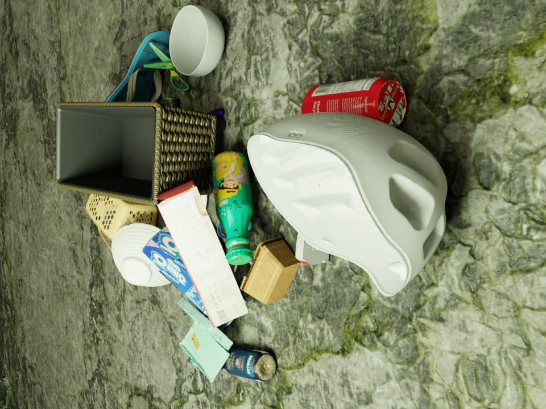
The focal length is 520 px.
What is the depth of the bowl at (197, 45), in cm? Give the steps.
Edge pixels: (197, 5), (197, 77)
Physical span ≈ 14.2 cm
Apparent span = 77 − 5 = 72 px
Distance from the camera = focal length × physical span ÷ apparent span = 520 × 14.2 ÷ 72 = 102.6 cm
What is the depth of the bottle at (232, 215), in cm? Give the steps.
Edge pixels: (230, 151), (238, 266)
Physical span ≈ 20.8 cm
Apparent span = √((238 − 230)² + (266 − 151)²) = 115 px
Distance from the camera = focal length × physical span ÷ apparent span = 520 × 20.8 ÷ 115 = 94.1 cm
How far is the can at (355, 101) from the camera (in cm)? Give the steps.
Edge pixels: (305, 93), (406, 108)
Physical span ≈ 14.6 cm
Apparent span = √((406 − 305)² + (108 − 93)²) = 102 px
Distance from the camera = focal length × physical span ÷ apparent span = 520 × 14.6 ÷ 102 = 74.4 cm
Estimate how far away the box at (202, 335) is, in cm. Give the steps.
Edge pixels: (177, 302), (229, 354)
Physical span ≈ 15.1 cm
Apparent span = √((229 − 177)² + (354 − 302)²) = 74 px
Distance from the camera = focal length × physical span ÷ apparent span = 520 × 15.1 ÷ 74 = 106.1 cm
